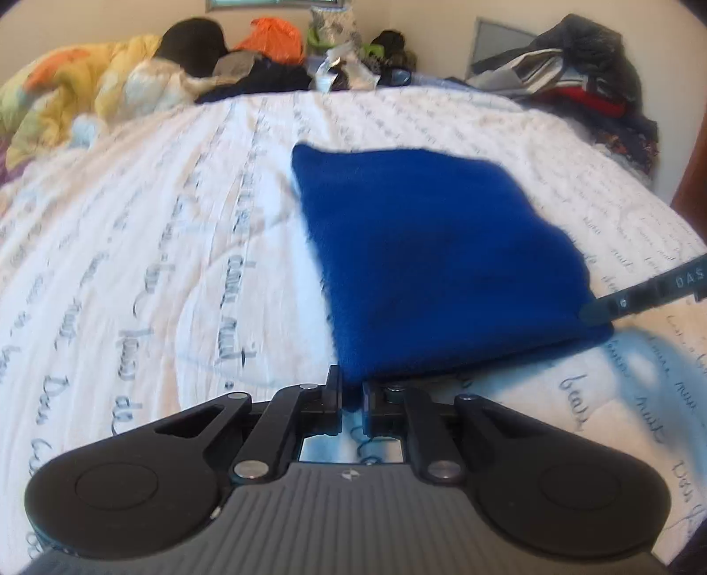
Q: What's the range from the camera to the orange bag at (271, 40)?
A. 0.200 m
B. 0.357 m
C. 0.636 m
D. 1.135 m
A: D.
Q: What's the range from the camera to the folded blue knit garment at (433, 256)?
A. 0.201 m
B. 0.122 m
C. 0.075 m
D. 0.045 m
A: A.
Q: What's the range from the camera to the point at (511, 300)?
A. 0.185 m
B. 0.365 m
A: A.
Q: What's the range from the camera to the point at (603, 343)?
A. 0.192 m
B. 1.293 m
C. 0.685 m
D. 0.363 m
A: A.
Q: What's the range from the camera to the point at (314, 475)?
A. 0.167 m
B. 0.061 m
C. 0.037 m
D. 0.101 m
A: B.
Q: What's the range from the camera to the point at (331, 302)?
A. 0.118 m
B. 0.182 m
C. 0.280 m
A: B.
